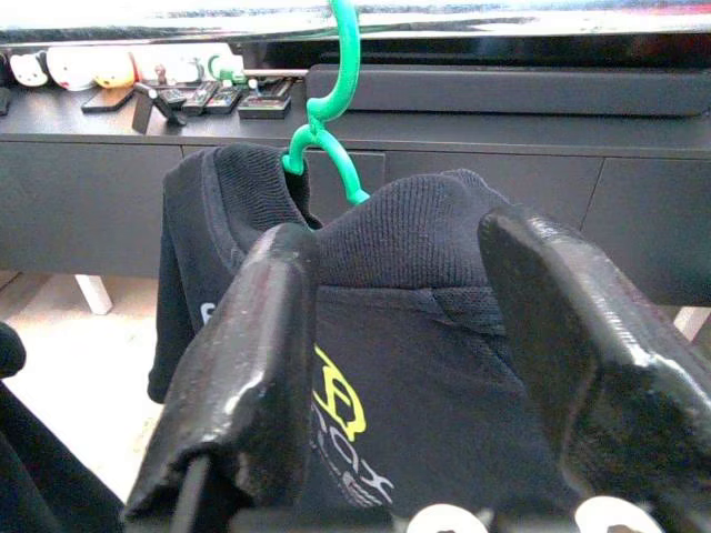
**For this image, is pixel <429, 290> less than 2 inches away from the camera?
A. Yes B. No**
B.

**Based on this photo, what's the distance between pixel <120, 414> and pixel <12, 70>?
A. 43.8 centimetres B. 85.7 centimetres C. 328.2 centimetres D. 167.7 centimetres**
B.

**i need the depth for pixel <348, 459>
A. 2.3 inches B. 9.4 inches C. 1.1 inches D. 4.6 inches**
B.

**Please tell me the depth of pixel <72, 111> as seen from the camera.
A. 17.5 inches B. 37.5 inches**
B.

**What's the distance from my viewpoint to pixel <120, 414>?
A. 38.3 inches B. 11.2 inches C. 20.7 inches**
A.

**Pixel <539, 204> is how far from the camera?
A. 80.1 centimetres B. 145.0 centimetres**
A.

